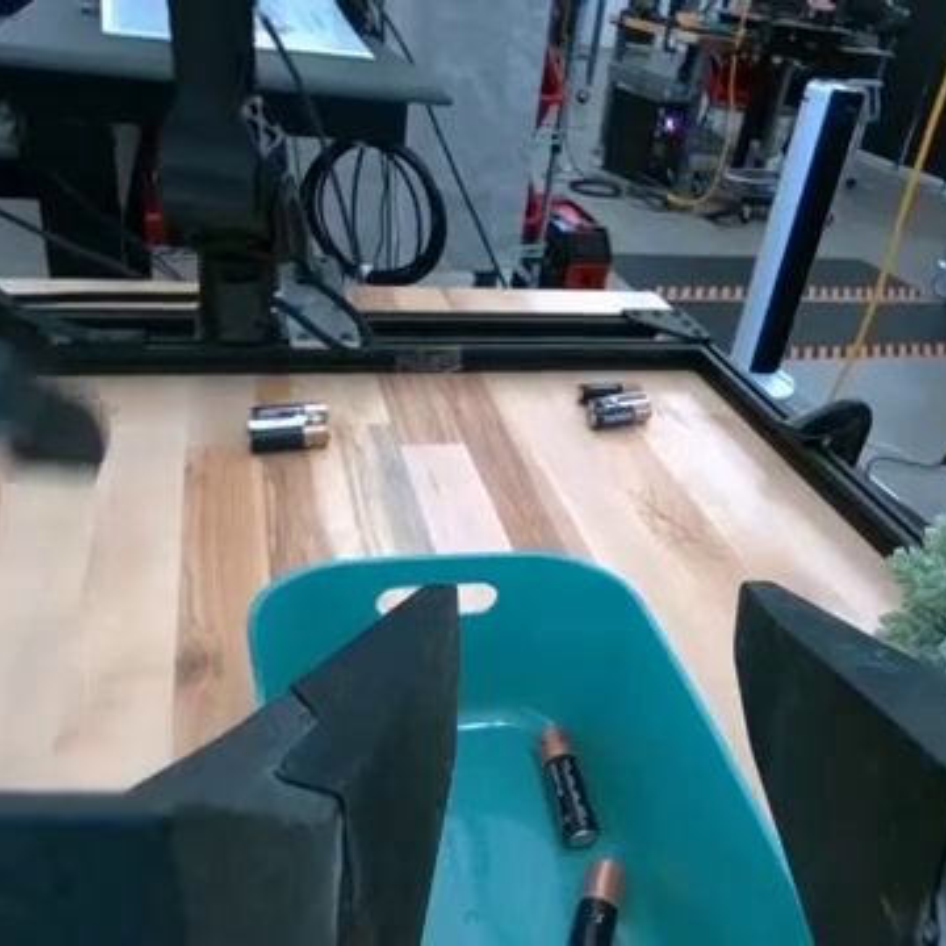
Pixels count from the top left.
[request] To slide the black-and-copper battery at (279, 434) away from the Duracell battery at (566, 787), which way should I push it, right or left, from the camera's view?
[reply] Left.
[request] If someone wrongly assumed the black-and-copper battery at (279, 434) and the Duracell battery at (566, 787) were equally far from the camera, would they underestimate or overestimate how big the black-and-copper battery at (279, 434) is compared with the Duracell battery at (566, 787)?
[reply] Underestimate.
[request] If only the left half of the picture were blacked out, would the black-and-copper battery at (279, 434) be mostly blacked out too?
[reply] Yes.
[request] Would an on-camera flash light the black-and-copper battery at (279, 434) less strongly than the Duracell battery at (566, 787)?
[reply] Yes.
